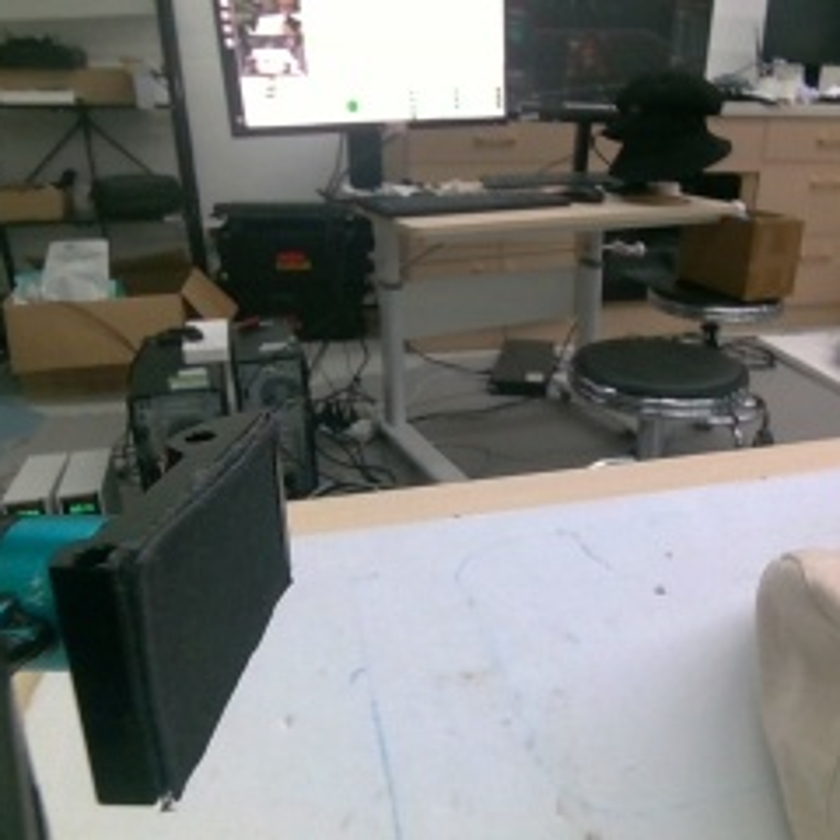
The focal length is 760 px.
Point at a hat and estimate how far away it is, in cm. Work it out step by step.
Pixel: (670, 99)
Edges: (656, 71), (672, 179)
Size in the image = √((672 − 656)² + (179 − 71)²) = 109 px
Actual size ≈ 22.2 cm
Depth = focal length × actual size ÷ size in the image = 760 × 22.2 ÷ 109 = 154.8 cm
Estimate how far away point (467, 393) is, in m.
2.391
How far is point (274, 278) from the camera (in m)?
2.735
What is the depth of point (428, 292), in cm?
190.5
